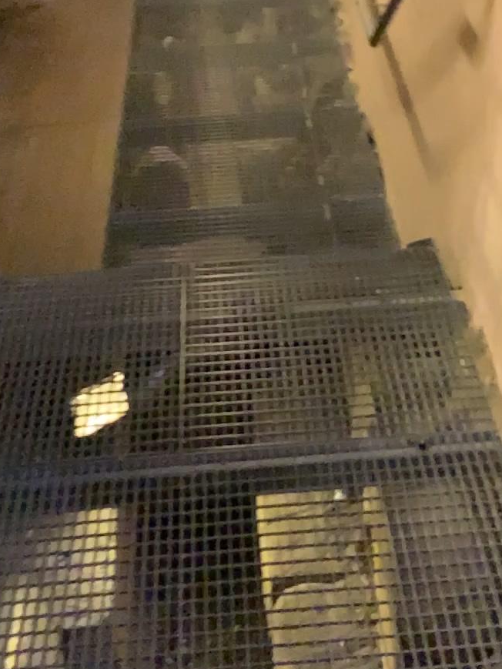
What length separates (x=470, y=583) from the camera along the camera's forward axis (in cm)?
266

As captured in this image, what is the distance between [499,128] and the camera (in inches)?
124

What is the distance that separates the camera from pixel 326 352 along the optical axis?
11.1 feet

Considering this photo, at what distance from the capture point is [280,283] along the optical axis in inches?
146

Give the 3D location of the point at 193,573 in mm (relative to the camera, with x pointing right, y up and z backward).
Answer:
(-125, -523, -2745)

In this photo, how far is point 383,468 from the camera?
2.97 metres

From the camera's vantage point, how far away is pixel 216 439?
3093mm

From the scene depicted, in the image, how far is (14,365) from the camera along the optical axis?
11.2 feet

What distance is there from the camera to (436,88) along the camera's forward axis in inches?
157

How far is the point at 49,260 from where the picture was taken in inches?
182

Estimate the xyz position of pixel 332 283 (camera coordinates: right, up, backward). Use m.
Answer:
(0.25, 0.15, -3.69)
